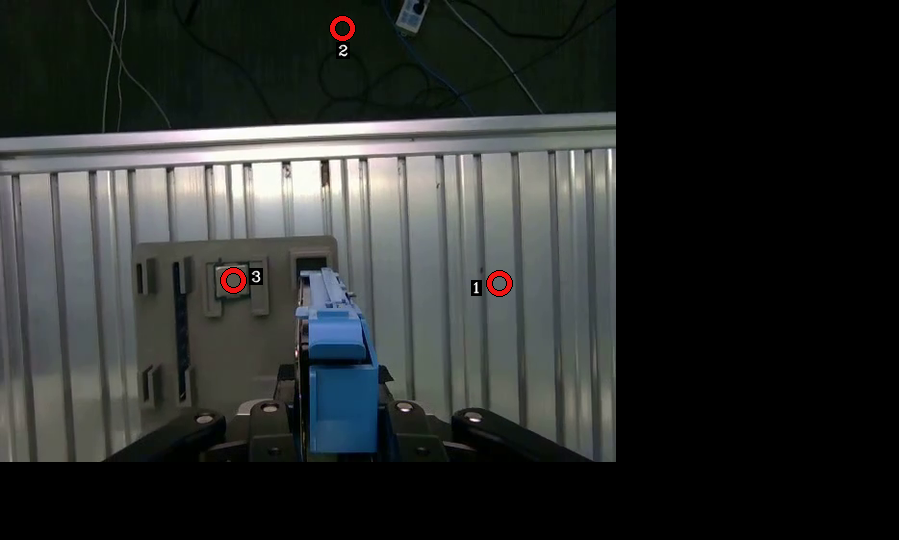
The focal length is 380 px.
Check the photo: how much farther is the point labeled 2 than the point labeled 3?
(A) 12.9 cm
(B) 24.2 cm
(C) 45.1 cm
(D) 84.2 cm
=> (D)
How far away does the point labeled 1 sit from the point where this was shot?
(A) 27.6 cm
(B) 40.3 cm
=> (B)
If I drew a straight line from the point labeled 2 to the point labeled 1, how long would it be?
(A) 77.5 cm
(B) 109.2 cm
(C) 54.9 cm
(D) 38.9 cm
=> (B)
